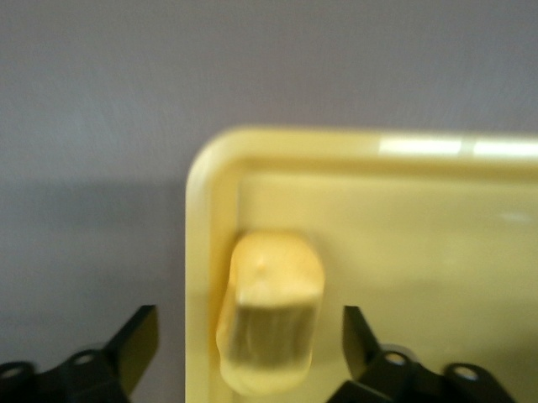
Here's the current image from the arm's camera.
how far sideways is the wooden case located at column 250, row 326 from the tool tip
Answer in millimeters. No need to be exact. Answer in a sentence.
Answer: There isn't a wooden case in this view.
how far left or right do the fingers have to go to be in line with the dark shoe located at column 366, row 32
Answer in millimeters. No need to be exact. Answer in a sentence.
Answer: I can't tell, because I don't see any dark shoe.
Give a pixel on a yellow-orange potato, and its distance along the optical axis in millimeters.
Answer: column 269, row 311, 189 mm
